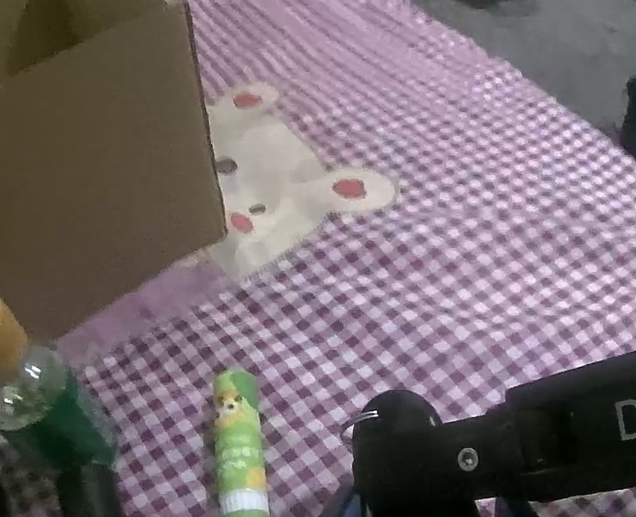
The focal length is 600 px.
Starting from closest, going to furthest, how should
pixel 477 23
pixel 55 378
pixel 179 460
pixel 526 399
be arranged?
pixel 526 399 < pixel 55 378 < pixel 179 460 < pixel 477 23

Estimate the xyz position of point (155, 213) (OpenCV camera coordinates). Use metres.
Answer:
(-0.065, -0.019, 0.239)

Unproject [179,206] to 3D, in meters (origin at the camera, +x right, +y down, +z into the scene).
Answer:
(-0.057, -0.022, 0.245)

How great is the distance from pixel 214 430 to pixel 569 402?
0.478ft

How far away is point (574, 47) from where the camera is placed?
144.7 cm

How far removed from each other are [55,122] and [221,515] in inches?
5.42

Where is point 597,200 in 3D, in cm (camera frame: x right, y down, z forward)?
(13.5, -3.2, 27.6)

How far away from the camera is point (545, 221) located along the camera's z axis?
260 millimetres

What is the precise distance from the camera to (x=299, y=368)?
0.725ft

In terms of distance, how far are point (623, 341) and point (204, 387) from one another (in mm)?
164

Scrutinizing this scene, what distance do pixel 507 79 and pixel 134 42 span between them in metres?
0.25

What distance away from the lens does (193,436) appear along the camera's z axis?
0.671 feet

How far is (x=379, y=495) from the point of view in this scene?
125 millimetres

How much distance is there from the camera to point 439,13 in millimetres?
1575

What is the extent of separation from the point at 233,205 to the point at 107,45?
117 millimetres

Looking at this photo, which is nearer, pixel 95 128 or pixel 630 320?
pixel 95 128

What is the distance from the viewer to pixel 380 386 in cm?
21.4

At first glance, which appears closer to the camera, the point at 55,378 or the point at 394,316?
the point at 55,378

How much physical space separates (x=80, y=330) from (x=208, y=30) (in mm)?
280

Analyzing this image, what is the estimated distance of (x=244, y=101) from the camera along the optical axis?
0.35m

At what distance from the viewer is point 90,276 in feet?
0.77

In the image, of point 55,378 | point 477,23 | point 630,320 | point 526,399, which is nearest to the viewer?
point 526,399

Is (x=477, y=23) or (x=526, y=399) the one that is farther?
(x=477, y=23)
